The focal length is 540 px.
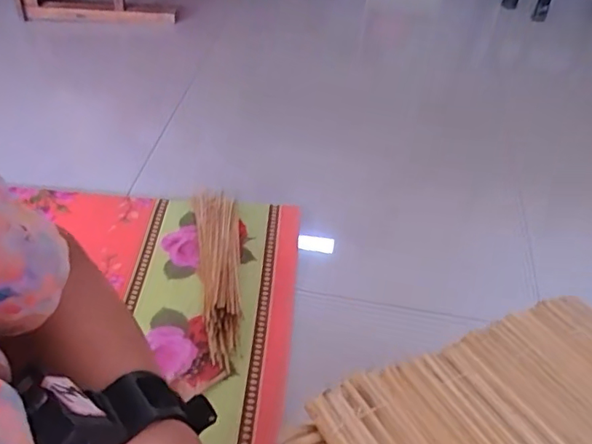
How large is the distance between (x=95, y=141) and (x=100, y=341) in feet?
6.04

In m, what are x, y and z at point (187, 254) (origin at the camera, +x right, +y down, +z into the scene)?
(-0.199, 0.059, 0.997)

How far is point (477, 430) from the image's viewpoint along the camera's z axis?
36.7 cm

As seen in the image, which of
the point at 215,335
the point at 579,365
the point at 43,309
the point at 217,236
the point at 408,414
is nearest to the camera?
the point at 43,309

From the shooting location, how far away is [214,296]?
87.9 centimetres

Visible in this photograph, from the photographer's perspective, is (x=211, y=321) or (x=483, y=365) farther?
(x=211, y=321)

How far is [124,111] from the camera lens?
1.95 meters

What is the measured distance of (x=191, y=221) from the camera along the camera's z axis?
3.453 ft

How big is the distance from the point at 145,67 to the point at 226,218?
1007mm

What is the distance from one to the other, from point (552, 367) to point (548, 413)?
56 mm

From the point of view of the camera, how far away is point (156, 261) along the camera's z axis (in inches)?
39.01

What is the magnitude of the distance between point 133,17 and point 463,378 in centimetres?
162.6

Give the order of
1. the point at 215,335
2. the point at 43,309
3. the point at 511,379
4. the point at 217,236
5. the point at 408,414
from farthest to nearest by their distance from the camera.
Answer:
the point at 217,236 → the point at 215,335 → the point at 511,379 → the point at 408,414 → the point at 43,309

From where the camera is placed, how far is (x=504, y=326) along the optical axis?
490 mm

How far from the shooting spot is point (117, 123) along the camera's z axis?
1.98 meters

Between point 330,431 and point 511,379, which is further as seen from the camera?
point 511,379

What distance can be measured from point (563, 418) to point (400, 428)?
158mm

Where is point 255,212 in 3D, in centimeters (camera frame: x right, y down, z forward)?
(-7.9, -1.8, 105.7)

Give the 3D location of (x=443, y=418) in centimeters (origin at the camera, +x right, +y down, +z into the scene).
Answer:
(9.8, 13.1, 36.2)

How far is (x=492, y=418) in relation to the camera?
0.38 metres

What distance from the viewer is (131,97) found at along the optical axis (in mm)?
1913

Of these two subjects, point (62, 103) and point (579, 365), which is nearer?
point (579, 365)
